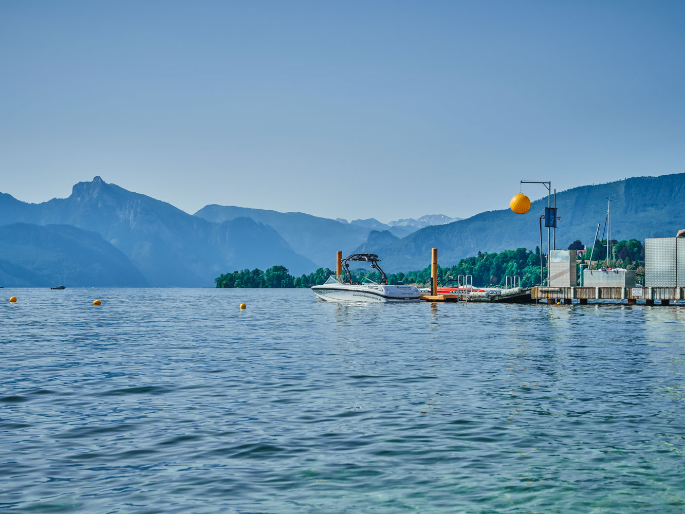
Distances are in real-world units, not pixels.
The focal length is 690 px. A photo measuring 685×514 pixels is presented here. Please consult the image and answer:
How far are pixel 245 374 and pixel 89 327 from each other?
32327 mm

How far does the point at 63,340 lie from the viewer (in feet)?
129

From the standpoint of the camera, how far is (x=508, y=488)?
10482mm

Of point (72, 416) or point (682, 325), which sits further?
point (682, 325)

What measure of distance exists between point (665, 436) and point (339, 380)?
34.5ft

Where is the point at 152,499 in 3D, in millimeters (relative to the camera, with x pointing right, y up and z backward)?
(-2723, -3480, -9992)

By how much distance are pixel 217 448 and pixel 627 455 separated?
7.43m

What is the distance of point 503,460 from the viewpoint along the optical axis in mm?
12032

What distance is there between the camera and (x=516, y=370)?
77.9 ft

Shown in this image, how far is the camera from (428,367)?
24889 millimetres

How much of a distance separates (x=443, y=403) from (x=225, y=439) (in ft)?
20.0

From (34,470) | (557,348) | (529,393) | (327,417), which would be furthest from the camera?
(557,348)

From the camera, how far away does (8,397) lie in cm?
1908

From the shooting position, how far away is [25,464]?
11.9m

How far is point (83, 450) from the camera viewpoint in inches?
509

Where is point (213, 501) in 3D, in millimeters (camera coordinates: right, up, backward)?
(-1845, -3500, -9969)

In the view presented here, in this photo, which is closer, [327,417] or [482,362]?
[327,417]

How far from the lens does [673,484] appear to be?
35.1 ft

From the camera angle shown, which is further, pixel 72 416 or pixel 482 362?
pixel 482 362

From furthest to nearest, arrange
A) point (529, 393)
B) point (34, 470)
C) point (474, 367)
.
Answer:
point (474, 367), point (529, 393), point (34, 470)

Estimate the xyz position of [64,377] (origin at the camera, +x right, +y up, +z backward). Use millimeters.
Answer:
(-9190, -3988, -23110)

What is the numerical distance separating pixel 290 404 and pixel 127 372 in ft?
29.8

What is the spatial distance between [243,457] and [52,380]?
12477 millimetres
